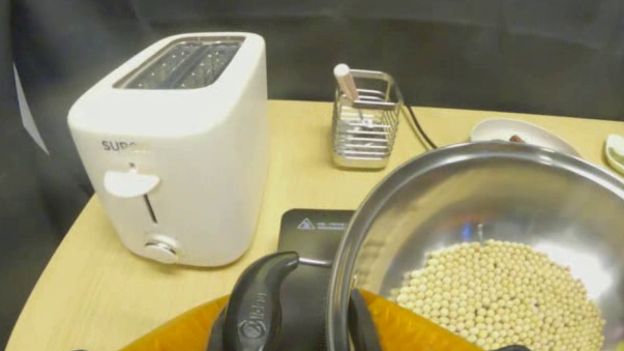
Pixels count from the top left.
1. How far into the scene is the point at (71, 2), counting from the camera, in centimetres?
41.4 cm
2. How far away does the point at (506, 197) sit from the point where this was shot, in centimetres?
23.9 cm
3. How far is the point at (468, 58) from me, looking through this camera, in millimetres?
554 mm
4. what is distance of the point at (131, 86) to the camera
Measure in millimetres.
213 mm
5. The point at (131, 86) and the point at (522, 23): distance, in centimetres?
67.9 cm
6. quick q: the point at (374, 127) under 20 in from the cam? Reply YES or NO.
YES
